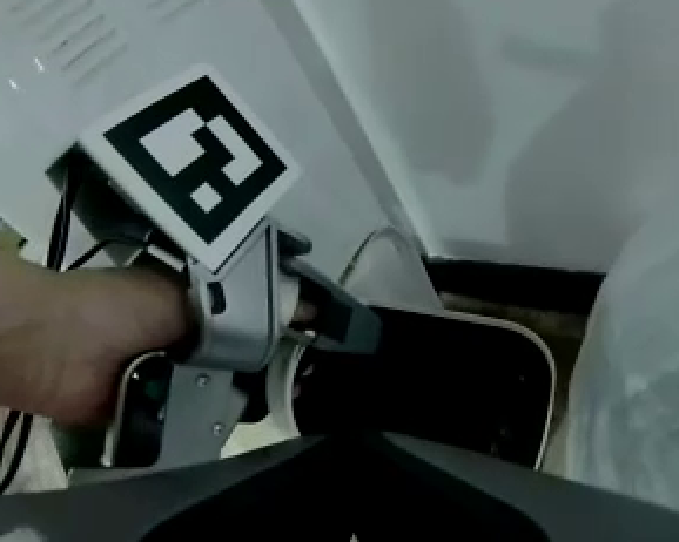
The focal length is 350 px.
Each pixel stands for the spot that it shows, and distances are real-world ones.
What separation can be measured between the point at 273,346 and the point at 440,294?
1.569 ft

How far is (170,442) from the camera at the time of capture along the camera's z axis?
12.4 cm

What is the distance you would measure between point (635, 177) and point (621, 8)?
15.1 cm

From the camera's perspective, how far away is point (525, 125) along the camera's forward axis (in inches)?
10.94

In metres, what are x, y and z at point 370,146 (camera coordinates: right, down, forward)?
(0.034, -0.145, 0.397)

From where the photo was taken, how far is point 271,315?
13.3 centimetres

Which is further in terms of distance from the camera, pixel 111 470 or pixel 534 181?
pixel 534 181

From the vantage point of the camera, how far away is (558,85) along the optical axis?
232 millimetres

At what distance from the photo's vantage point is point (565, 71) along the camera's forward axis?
22.0 centimetres

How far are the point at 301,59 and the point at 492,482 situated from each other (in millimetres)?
350

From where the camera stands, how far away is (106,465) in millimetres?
114

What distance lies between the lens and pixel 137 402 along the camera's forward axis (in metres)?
0.121

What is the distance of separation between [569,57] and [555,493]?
0.286m

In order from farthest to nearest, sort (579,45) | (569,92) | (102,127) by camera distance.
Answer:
(569,92), (579,45), (102,127)

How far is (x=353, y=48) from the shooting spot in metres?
0.302

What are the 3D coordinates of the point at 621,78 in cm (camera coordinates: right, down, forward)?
(20.7, -14.5, 19.7)

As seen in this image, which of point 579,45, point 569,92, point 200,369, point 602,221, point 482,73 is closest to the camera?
point 200,369

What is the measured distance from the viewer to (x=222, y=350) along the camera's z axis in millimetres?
124

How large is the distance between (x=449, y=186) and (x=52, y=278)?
1.235 feet

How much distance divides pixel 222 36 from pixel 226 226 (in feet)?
0.721

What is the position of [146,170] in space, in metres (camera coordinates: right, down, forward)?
(-0.063, -0.032, 0.107)

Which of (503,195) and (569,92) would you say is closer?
(569,92)

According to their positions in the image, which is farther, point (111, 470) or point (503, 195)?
point (503, 195)
